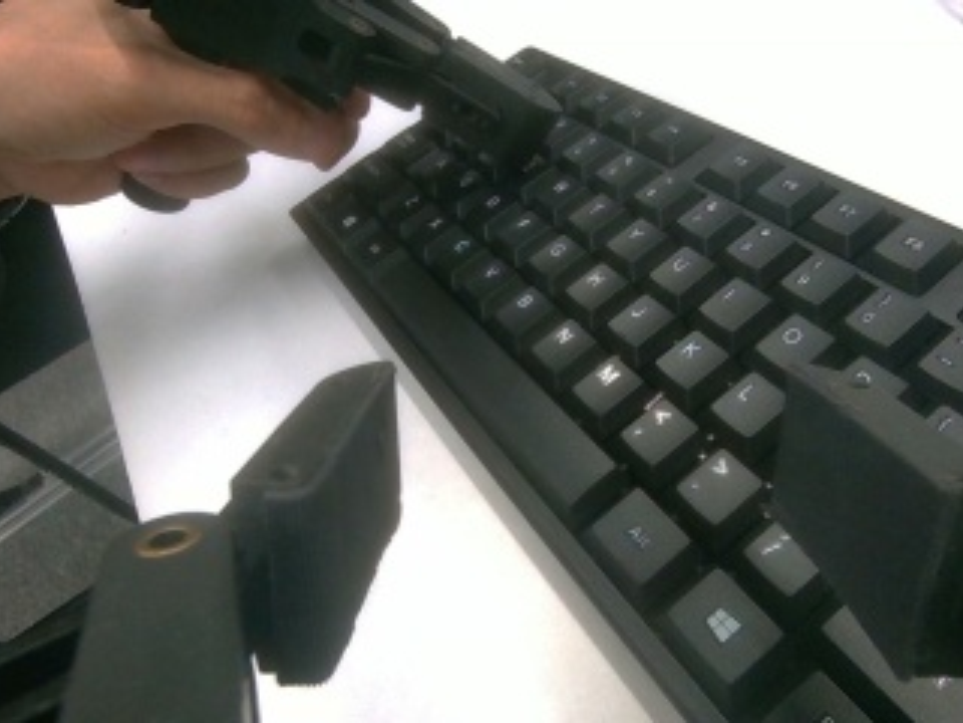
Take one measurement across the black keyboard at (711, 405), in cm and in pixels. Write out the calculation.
Real size ≈ 12.3 cm
Endpoints: (546, 537), (939, 224)
Size in pixels = √((939 - 546)² + (537 - 224)²) = 502 px
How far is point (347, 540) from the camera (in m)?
0.075
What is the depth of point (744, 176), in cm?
19.1
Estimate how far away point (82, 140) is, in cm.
20.8
